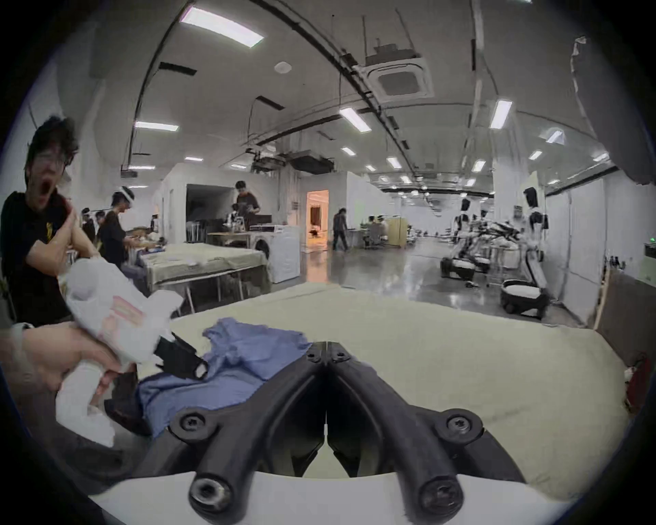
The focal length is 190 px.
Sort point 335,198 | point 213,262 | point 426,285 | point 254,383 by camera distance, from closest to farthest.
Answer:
point 254,383
point 213,262
point 426,285
point 335,198

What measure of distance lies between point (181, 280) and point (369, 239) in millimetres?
6633

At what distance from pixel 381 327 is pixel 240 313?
61.4cm

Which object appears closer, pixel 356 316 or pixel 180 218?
pixel 356 316

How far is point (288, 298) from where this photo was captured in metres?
1.019

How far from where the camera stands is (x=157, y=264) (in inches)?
45.94

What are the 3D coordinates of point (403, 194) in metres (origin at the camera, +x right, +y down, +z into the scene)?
(3.201, -2.882, 7.560)

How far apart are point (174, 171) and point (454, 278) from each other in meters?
8.513

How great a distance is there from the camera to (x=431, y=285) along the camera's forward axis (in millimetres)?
2846

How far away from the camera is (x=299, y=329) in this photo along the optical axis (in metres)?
0.702

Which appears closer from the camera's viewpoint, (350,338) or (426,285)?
(350,338)

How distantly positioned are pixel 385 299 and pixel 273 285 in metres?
1.955

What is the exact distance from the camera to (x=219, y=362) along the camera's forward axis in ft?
1.434

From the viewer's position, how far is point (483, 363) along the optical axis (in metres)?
0.429

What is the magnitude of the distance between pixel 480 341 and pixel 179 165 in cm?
794.8

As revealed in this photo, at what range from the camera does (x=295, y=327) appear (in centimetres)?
71.2

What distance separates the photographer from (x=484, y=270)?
3.565 metres

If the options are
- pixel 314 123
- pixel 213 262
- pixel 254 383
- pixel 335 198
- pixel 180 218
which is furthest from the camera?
pixel 335 198

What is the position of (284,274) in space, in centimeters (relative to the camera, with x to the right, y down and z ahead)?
(-66.1, 17.6, 287.7)

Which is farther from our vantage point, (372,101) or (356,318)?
(372,101)

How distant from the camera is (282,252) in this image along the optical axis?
2.769 m

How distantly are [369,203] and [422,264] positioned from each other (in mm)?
4287

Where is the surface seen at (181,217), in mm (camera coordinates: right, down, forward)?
(-4890, -1512, 5144)
